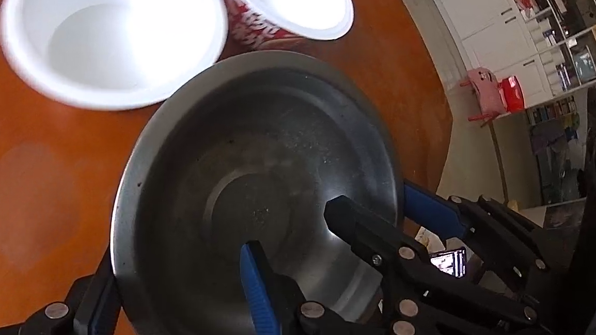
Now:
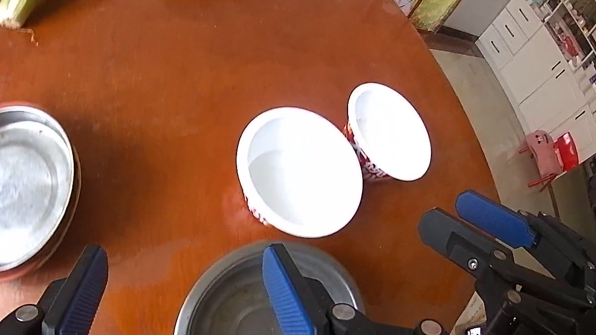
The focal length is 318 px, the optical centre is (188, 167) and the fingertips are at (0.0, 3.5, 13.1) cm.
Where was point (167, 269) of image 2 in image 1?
out of view
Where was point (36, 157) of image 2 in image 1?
out of view
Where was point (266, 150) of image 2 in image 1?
[89, 4]
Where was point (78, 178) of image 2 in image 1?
out of view
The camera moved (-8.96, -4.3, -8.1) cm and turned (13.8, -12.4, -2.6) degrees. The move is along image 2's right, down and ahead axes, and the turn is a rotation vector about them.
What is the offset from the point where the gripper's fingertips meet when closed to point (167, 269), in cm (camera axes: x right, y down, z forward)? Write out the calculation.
Match in image 1: out of view, so can't triangulate
Depth by eye ~ 24.3 cm
Right of the camera ~ -1.7 cm
Down from the camera ~ 8.1 cm
Offset = (right, down, depth) - fingertips = (-1.7, 8.1, 24.3) - (0.0, 3.5, 13.1) = (-1.7, 4.6, 11.2) cm
Between the fingers? no
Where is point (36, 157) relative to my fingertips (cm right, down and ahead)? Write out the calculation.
Match in image 1: out of view, so can't triangulate
Depth by eye ~ 24.1 cm
Right of the camera ~ -12.5 cm
Down from the camera ~ -0.8 cm
Offset = (right, down, depth) - fingertips = (-12.5, -0.8, 24.1) - (0.0, 3.5, 13.1) = (-12.5, -4.3, 11.0) cm
Between the fingers? no
